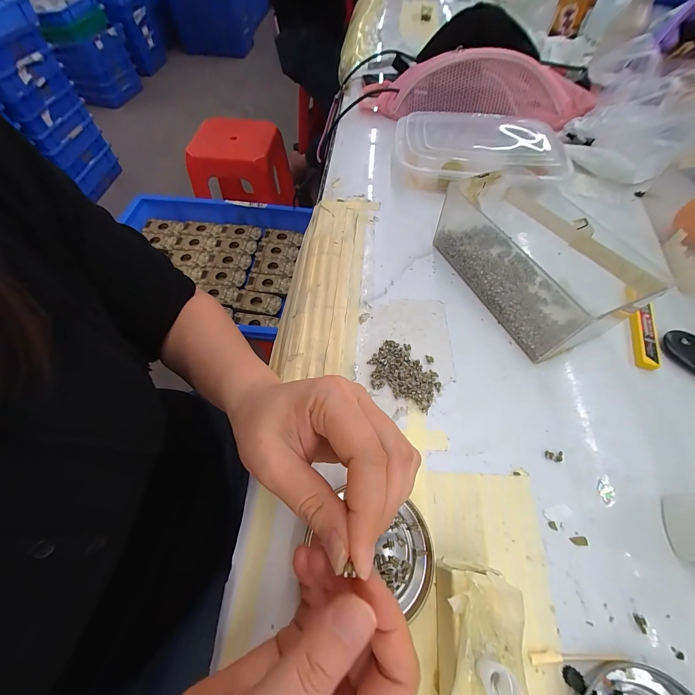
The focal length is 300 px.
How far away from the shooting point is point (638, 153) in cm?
37.3

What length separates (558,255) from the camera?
0.346 m

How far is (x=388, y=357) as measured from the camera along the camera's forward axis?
10.38 inches

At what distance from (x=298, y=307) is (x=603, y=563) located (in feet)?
0.974

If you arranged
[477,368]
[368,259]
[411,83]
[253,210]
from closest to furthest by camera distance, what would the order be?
1. [477,368]
2. [368,259]
3. [411,83]
4. [253,210]

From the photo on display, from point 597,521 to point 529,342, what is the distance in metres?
0.141

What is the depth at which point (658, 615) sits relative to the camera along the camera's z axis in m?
0.182

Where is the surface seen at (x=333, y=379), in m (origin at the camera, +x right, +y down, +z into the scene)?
(-0.008, 0.017, 0.157)

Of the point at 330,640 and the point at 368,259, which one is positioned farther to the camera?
the point at 368,259

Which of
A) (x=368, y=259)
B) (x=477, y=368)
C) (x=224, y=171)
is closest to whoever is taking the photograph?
(x=477, y=368)

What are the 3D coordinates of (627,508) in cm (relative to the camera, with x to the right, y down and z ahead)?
(20.0, 11.5, 21.2)

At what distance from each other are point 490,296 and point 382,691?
0.285 m

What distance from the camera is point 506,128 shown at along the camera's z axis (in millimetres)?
398

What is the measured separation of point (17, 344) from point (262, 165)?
102.9cm

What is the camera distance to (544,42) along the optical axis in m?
0.557

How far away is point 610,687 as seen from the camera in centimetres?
16.5

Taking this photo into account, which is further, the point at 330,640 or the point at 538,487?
the point at 538,487

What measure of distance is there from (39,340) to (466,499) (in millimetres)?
264

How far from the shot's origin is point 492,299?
0.952 feet

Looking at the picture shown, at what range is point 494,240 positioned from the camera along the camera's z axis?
0.344 metres

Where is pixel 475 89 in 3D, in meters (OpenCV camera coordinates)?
(0.197, -0.396, 0.455)

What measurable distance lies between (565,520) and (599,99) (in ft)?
1.794

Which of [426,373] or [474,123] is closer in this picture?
[426,373]
